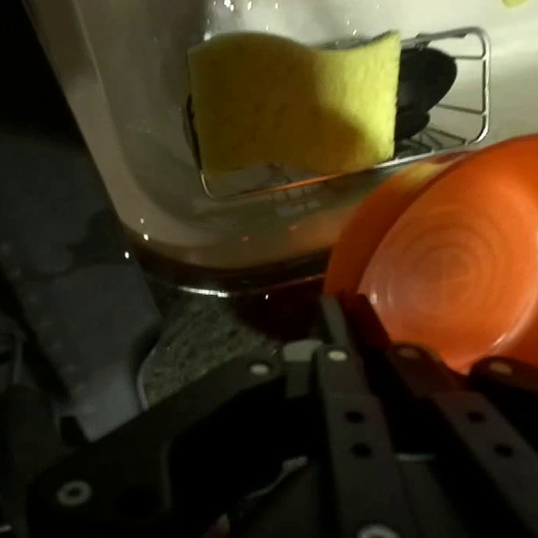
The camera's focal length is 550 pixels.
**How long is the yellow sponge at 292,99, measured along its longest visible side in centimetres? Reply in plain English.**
The maximum extent of the yellow sponge at 292,99 is roughly 11.5cm.

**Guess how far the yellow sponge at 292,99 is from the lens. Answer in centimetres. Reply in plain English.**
The camera sees the yellow sponge at 292,99 at a depth of 30.1cm.

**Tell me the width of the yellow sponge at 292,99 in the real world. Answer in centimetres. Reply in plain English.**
The width across the yellow sponge at 292,99 works out to 6.7cm.

